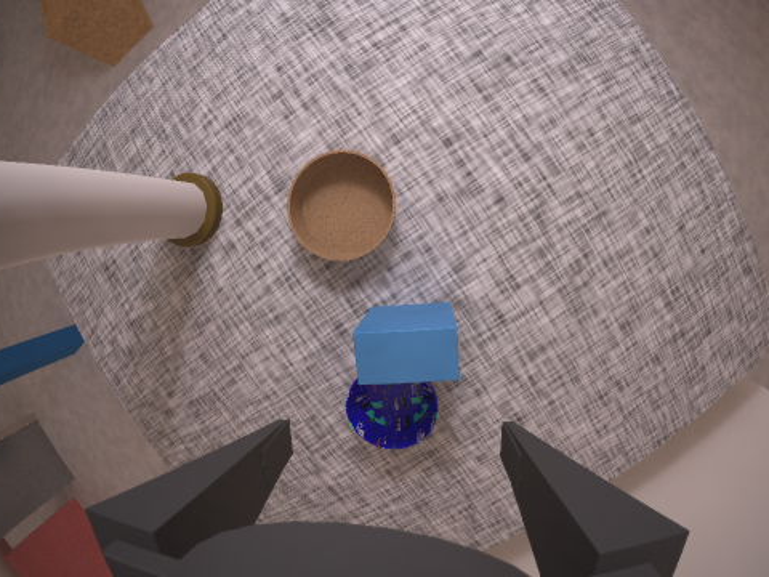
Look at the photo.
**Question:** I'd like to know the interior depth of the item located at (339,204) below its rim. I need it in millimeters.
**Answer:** 34 millimeters

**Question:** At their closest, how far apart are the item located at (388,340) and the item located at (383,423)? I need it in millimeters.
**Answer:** 5 millimeters

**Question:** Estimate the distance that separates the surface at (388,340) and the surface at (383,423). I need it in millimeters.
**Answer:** 166 millimeters

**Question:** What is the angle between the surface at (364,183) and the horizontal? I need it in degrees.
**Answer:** 0°

